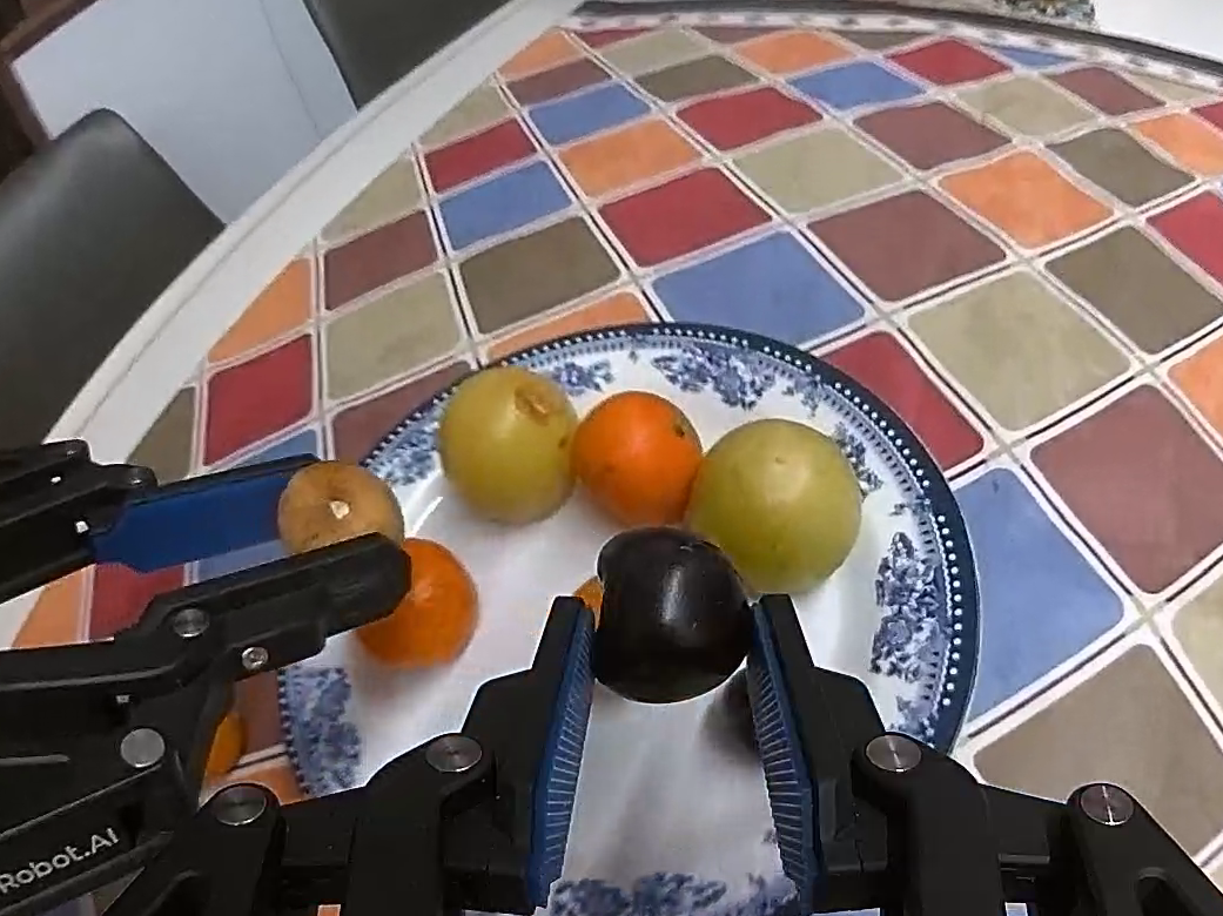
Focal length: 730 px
object width the dark plum at [669, 615]:
1.0 inches
the dark plum at [669, 615] depth:
4.4 inches
